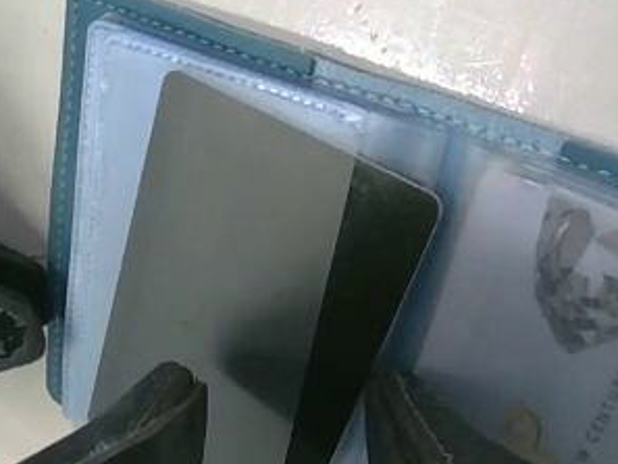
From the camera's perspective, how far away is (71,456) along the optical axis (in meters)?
0.095

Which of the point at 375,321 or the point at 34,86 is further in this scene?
the point at 34,86

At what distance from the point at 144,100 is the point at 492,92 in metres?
0.065

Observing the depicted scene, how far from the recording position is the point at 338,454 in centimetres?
15.6

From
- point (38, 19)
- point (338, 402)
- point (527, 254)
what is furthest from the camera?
point (38, 19)

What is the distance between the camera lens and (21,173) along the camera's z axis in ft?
0.620

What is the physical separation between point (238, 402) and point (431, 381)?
0.043 m

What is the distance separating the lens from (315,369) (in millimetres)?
152

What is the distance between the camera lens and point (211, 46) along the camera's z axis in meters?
0.149

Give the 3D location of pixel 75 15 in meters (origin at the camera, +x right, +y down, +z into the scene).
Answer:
(-0.046, -0.043, 0.163)

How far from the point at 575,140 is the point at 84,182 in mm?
96

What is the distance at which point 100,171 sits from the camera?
16.5cm

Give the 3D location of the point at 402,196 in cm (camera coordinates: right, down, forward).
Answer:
(1.5, -0.6, 13.5)

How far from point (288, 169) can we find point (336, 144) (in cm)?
1.0

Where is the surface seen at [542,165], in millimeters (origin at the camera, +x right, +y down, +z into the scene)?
(36, -10, 128)

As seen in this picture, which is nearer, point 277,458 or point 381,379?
point 381,379

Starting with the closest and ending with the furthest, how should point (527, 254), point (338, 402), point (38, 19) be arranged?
point (527, 254), point (338, 402), point (38, 19)

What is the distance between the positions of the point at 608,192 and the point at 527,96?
0.063 ft

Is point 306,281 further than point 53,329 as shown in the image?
No

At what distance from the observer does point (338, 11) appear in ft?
0.456

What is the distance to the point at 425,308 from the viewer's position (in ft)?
0.451

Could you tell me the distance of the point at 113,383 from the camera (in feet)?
0.589
